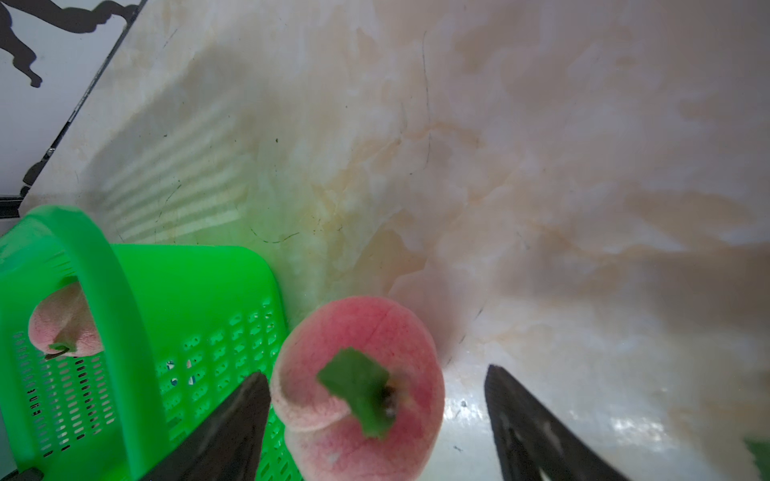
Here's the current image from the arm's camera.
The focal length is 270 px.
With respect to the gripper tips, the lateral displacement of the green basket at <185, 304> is 9.0cm left.
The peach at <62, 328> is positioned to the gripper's left.
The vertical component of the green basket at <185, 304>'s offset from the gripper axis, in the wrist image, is 0.4cm up.
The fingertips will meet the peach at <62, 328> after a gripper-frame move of 30.5cm left, 10.5cm down and 12.9cm forward.
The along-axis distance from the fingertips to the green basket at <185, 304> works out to 3.5cm.
